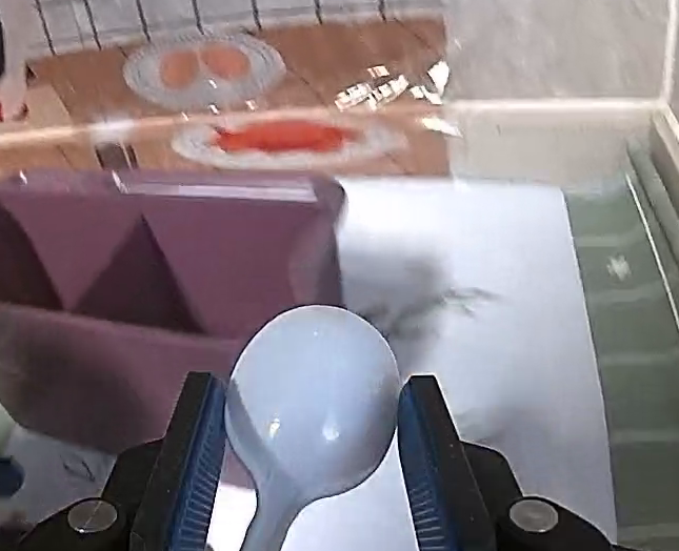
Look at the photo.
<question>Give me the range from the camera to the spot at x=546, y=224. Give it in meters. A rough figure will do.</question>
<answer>0.39 m</answer>
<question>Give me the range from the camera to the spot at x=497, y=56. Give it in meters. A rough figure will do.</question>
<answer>0.39 m</answer>
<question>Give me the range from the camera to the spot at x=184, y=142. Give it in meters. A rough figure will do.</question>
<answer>0.45 m</answer>
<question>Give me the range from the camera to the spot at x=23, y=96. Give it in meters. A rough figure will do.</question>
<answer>0.45 m</answer>
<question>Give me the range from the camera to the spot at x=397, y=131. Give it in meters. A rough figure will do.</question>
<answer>0.42 m</answer>
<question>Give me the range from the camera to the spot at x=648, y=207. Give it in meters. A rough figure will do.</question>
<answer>0.37 m</answer>
